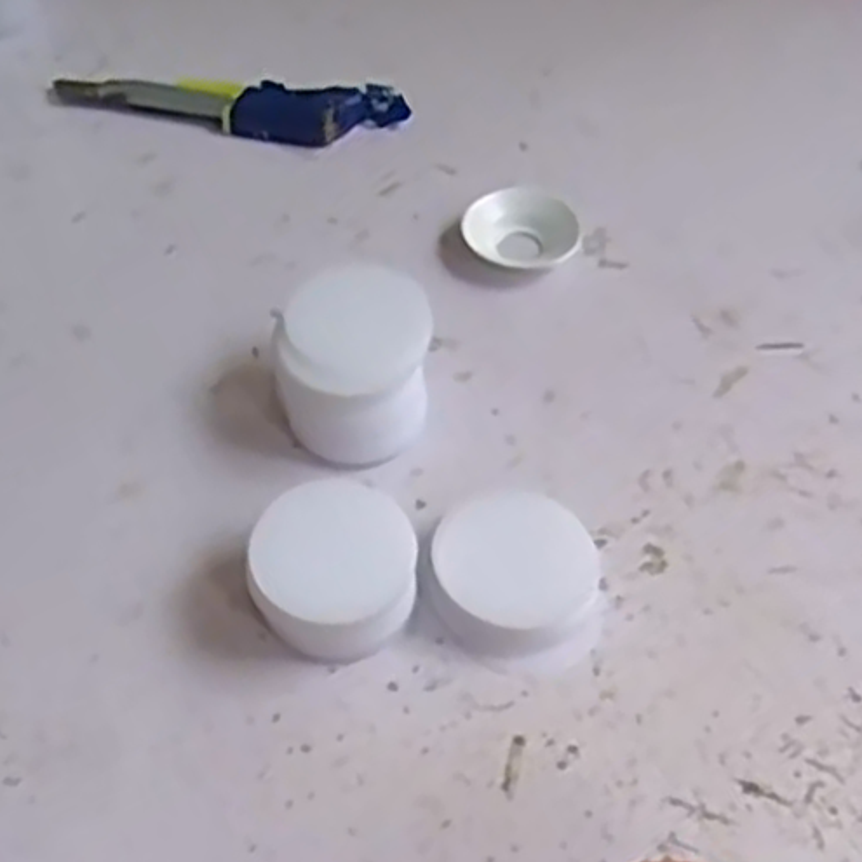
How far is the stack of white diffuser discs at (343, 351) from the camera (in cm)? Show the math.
Edges: (352, 264), (352, 464)
Actual size across the line of sight ≈ 8.4 cm
Apparent size = 464 - 264 = 200 px
Focal length ≈ 1150 px
Depth = focal length × actual size / apparent size = 1150 × 8.4 / 200 = 48.3 cm
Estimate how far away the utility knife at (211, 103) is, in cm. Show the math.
Edges: (61, 101), (412, 110)
Actual size across the line of sight ≈ 19.2 cm
Apparent size = √((412 - 61)² + (110 - 101)²) = 351 px
Depth = focal length × actual size / apparent size = 1150 × 19.2 / 351 = 62.9 cm
